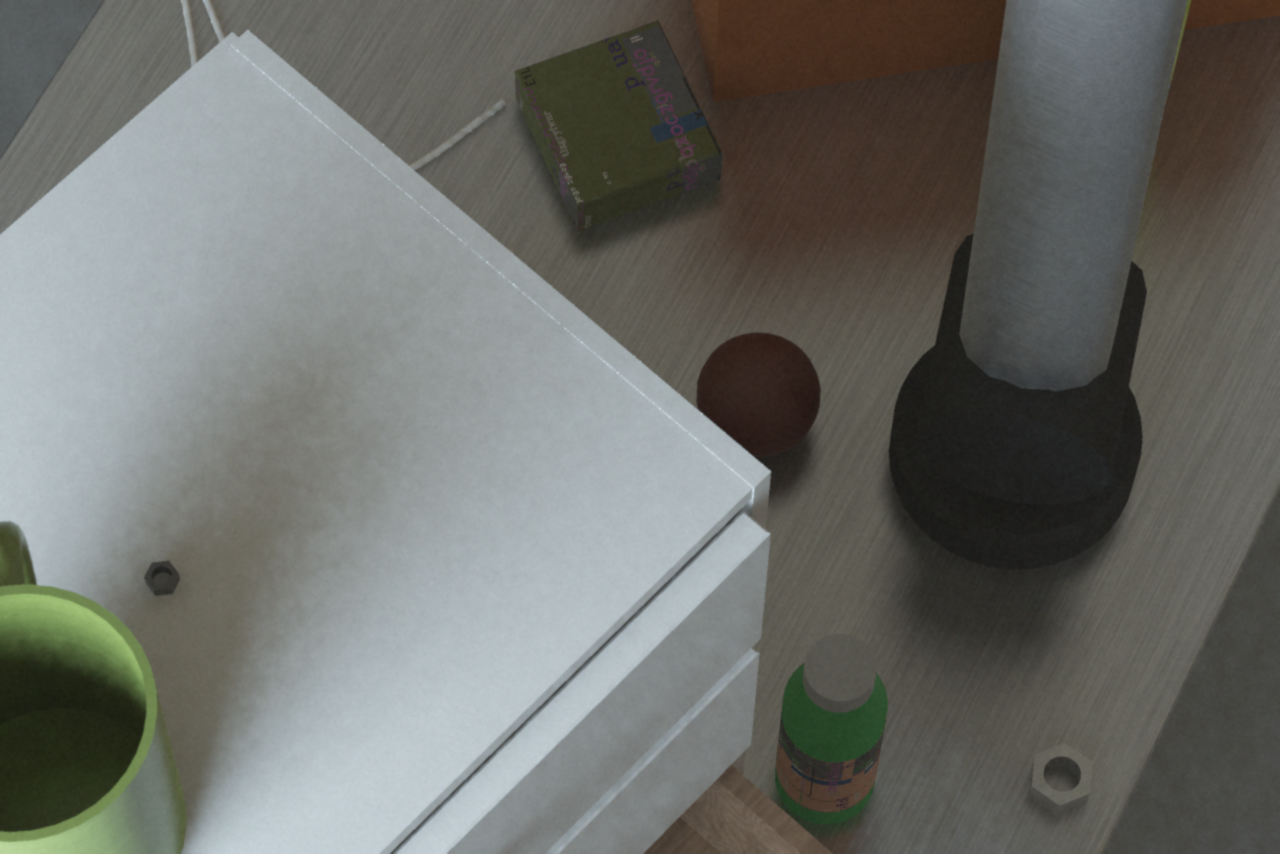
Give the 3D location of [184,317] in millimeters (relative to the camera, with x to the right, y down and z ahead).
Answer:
(-149, -36, 1351)

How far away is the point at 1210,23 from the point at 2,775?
0.91 meters

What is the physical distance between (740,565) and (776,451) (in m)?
0.54

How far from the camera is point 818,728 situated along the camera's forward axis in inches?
68.24

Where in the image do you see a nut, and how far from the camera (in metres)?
[158, 569], 1.309 metres

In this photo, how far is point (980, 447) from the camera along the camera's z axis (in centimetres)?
178.7

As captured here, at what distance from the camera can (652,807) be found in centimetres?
145.0

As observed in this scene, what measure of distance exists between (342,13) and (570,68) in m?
0.12

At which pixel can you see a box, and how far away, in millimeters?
(618,125), 1941 millimeters

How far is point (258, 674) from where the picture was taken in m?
1.30

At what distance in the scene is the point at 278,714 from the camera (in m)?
1.29

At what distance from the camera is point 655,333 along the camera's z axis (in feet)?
6.31

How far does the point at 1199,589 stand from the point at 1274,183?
21.5 centimetres

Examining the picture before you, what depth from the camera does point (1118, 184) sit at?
1.60 m

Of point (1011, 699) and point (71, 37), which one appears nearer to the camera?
point (1011, 699)

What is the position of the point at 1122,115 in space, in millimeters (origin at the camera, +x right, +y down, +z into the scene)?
(181, -117, 1552)

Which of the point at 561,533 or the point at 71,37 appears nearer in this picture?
the point at 561,533

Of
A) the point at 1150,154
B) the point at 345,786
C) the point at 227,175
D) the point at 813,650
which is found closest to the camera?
the point at 345,786

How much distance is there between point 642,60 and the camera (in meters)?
1.96
